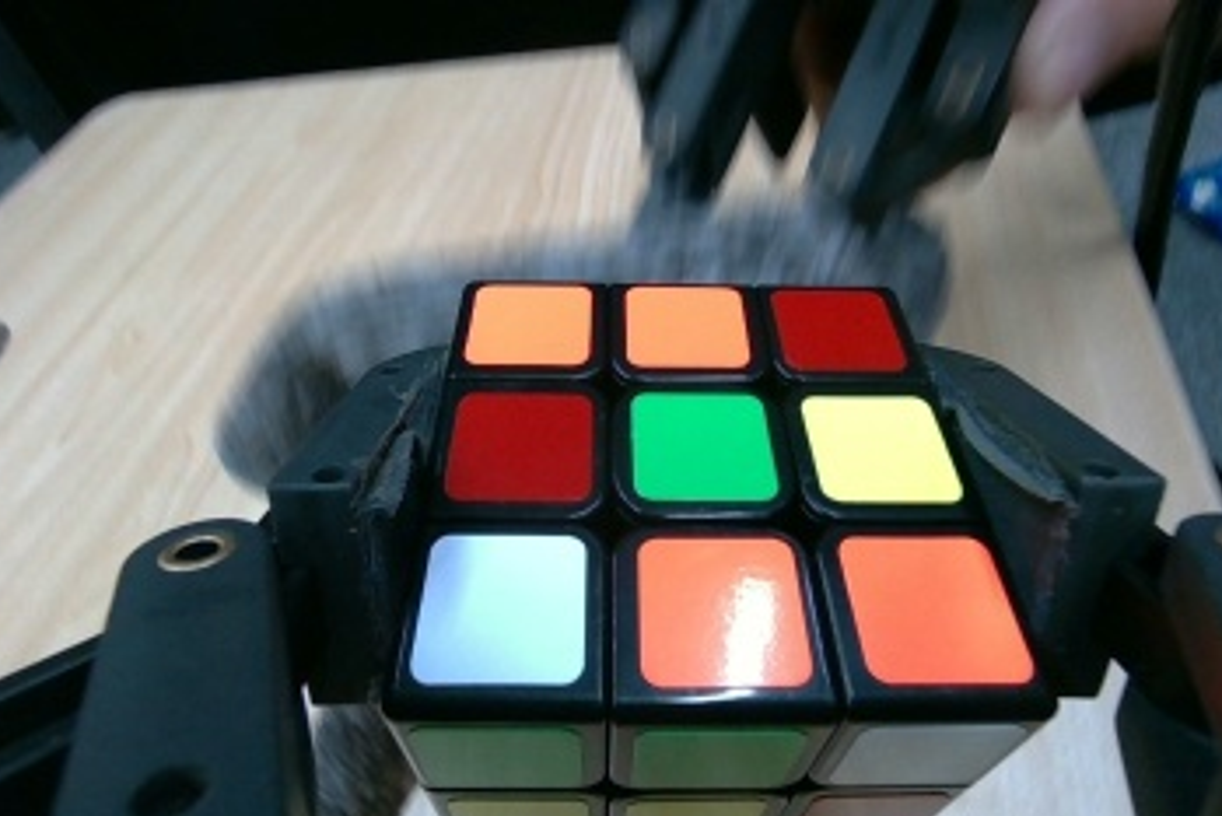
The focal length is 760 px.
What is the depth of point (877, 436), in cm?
8.5
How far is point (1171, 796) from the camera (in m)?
0.062
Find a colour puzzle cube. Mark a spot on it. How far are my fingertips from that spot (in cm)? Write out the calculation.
Where the fingertips would meet: at (698, 434), depth ≈ 11.2 cm
Colour puzzle cube: at (716, 656), depth ≈ 6.9 cm
Ahead = object depth - fingertip depth = 6.9 - 11.2 = -4.3 cm
Right of the fingertips ≈ -0.2 cm
Down from the fingertips ≈ 1.9 cm
Total distance = √(ahead² + right² + down²) = √((-4.3)² + (-0.2)² + 1.9²) = 4.7 cm
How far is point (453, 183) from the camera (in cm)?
38.9
